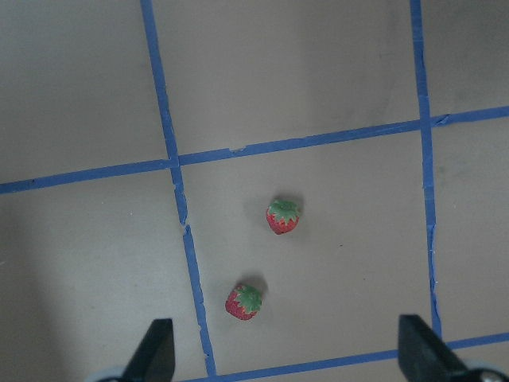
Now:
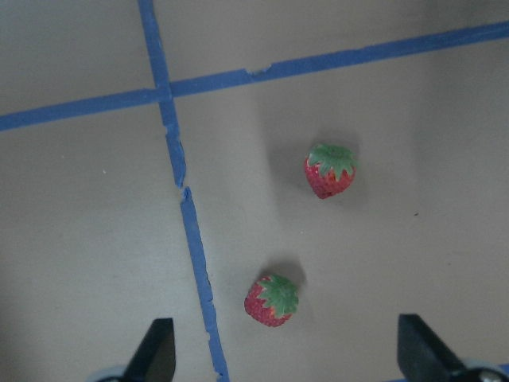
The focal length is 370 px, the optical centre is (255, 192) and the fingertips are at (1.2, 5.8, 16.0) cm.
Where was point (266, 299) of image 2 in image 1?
[240, 301]
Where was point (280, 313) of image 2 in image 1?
[249, 311]
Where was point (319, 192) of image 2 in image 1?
[275, 231]
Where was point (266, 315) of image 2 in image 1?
[239, 312]
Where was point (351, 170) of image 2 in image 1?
[295, 218]
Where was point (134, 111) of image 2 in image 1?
[153, 173]
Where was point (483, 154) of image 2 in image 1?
[384, 208]
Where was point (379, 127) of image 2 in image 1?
[316, 188]
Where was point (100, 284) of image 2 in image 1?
[124, 291]
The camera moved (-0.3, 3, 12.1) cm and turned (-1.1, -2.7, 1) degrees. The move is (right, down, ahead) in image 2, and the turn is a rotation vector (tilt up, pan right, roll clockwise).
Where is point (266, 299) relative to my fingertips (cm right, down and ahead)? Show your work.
In image 1: (240, 301)
Lens distortion: small
Corrected for the turn = (240, 301) rotated by (1.1, 2.7, -1) degrees = (259, 293)
Parallax in x = 259 − 266 = -7 px, too small to triangulate
Depth by eye ≈ 23.5 cm
Right of the camera = (x − centre x) × depth ÷ focal length = (266 − 255) × 23.5 ÷ 370 = 0.7 cm
Down from the camera = (y − centre y) × depth ÷ focal length = (299 − 192) × 23.5 ÷ 370 = 6.8 cm
From the fingertips = (right, down, depth) − fingertips = (0.7, 6.8, 23.5) − (1.2, 5.8, 16.0) = (-0.5, 1.0, 7.5) cm
Between the fingers? no
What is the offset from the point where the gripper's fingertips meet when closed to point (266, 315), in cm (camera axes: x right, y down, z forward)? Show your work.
In image 1: (239, 312)
Lens distortion: small
Corrected for the turn = (239, 312) rotated by (1.1, 2.7, -1) degrees = (259, 304)
Parallax in y = 304 − 315 = -11 px
Pixels from centre = 304 − 192 = 112 px
Depth = (focal length × move down − pixels from centre × move ahead) ÷ parallax = (370 × 3 − 112 × 12.1) ÷ (-11) = (1110 − 1355.2) ÷ (-11) = -245.2 ÷ (-11) = 22.3 cm
Right of the camera = (x − centre x) × depth ÷ focal length = (266 − 255) × 22.3 ÷ 370 = 0.7 cm
Down from the camera = (y − centre y) × depth ÷ focal length = (315 − 192) × 22.3 ÷ 370 = 7.4 cm
From the fingertips = (right, down, depth) − fingertips = (0.7, 7.4, 22.3) − (1.2, 5.8, 16.0) = (-0.5, 1.6, 6.3) cm
Between the fingers? no
